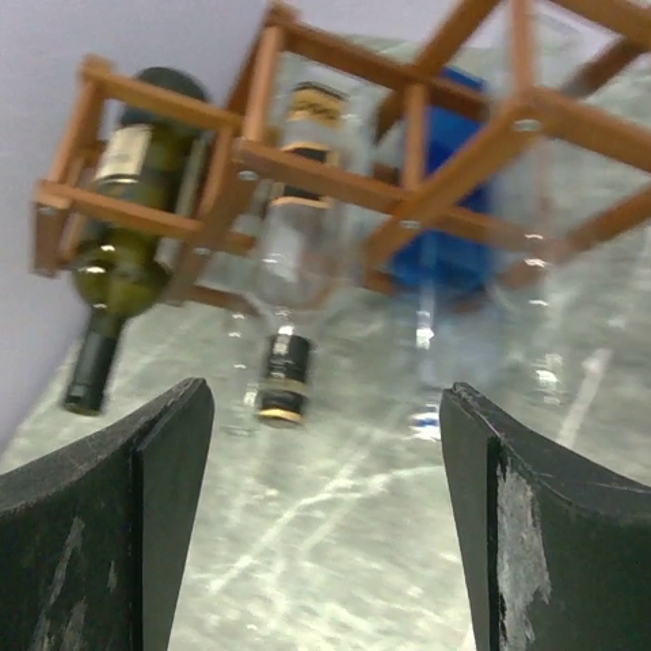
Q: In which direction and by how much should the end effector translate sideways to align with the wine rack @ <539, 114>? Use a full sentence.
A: The left-right offset of the wine rack @ <539, 114> with respect to the end effector is 3.8in right.
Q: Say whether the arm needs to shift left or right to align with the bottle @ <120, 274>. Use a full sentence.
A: To grasp the bottle @ <120, 274>, the jaws have to slide left.
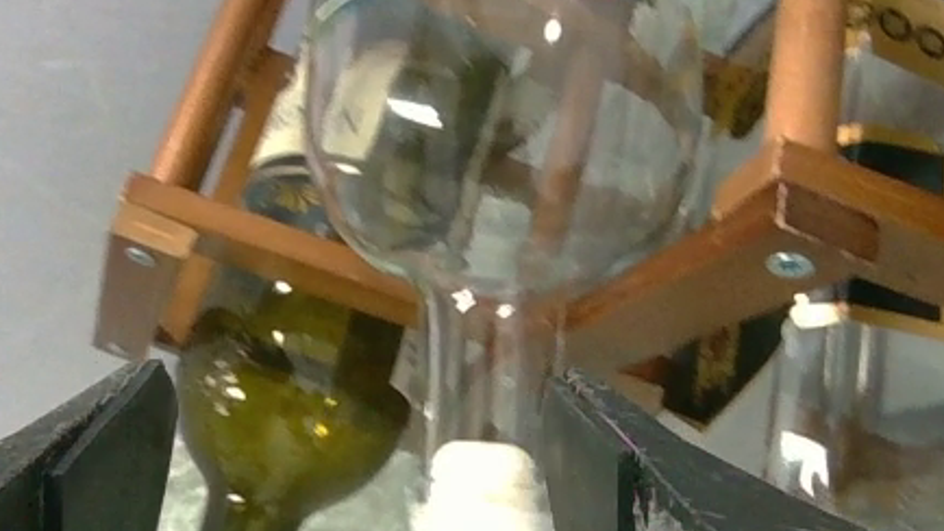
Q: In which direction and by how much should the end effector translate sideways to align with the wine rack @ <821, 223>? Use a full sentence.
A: The left-right offset of the wine rack @ <821, 223> with respect to the end effector is 3.0in right.
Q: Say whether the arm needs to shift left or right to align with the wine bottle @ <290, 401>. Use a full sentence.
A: To grasp the wine bottle @ <290, 401>, the jaws have to slide left.
